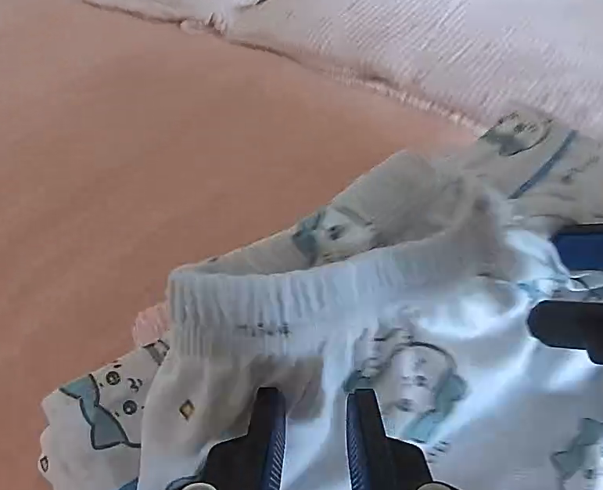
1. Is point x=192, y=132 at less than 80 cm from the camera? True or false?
True.
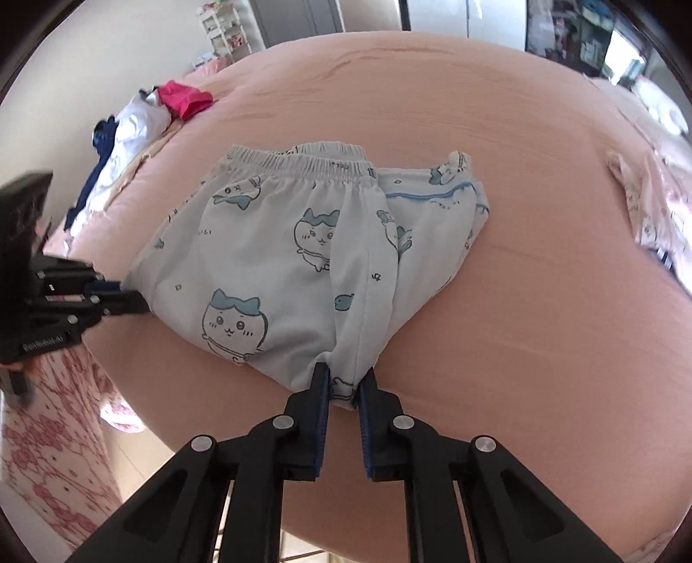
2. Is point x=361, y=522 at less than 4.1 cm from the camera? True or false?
False.
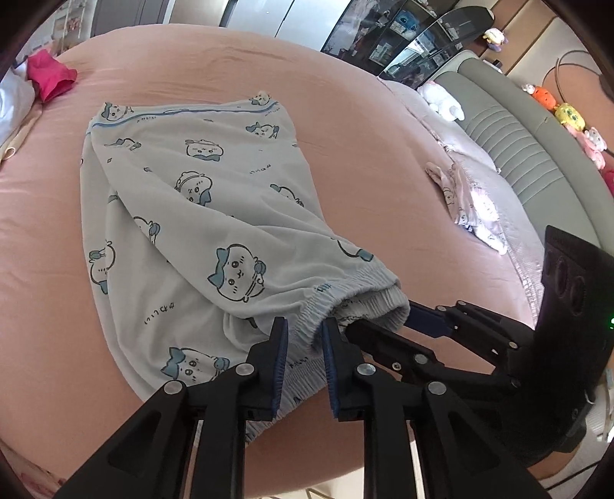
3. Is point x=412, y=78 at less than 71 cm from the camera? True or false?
False.
